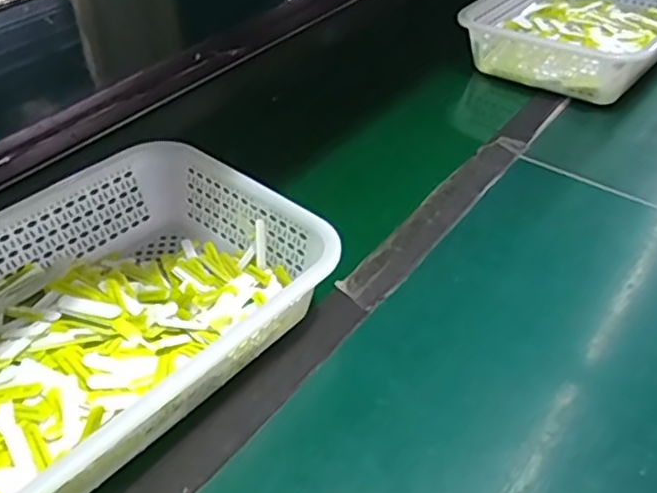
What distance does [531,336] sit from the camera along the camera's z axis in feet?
1.803

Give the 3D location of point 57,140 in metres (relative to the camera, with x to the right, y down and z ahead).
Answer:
(-0.340, -0.133, 0.804)

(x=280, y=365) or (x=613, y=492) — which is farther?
(x=280, y=365)

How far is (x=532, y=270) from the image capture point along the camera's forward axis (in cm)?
61.1

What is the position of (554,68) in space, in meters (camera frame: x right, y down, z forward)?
(0.304, -0.239, 0.850)

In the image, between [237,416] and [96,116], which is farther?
[96,116]

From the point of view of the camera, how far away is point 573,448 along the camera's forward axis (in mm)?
466

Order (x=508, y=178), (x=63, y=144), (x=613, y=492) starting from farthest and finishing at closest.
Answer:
(x=63, y=144)
(x=508, y=178)
(x=613, y=492)

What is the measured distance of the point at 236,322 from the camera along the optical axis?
1.736 ft

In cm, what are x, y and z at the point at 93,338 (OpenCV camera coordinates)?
(-17.4, 6.8, 47.2)

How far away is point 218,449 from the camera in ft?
1.546

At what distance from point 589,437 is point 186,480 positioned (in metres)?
0.301

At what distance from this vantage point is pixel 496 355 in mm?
534

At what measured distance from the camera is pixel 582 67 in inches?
32.41

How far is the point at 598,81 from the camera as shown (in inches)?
32.56

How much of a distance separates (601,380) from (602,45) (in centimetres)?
57.4

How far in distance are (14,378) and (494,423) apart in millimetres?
351

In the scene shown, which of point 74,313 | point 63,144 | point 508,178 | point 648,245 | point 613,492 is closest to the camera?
point 613,492

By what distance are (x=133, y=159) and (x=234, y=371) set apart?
252 millimetres

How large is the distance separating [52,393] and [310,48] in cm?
172.5

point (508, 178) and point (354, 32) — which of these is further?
point (354, 32)

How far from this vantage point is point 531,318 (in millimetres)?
566

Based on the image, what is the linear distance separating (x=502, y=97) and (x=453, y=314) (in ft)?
1.556
